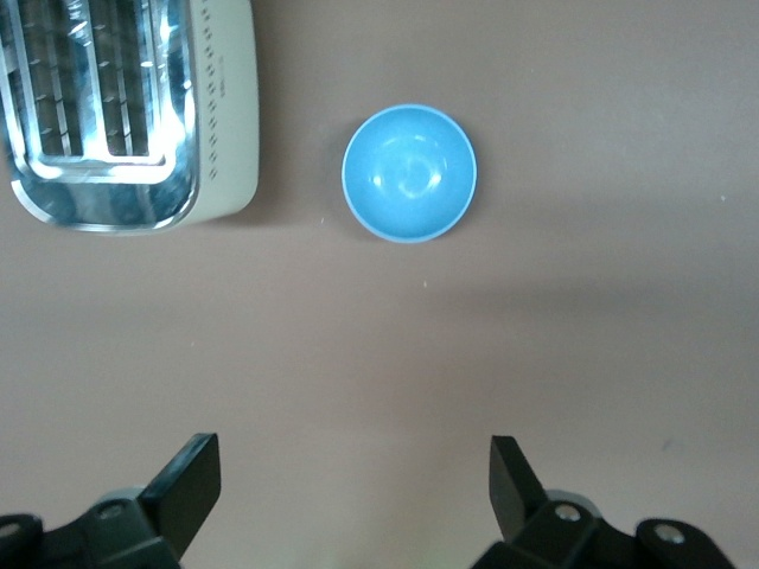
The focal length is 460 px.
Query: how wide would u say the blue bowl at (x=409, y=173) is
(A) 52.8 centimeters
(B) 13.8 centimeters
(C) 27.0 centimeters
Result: B
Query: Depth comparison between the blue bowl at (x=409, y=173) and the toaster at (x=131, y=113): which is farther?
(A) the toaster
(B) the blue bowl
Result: B
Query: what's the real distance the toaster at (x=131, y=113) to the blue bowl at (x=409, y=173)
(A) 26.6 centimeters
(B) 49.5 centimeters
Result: A
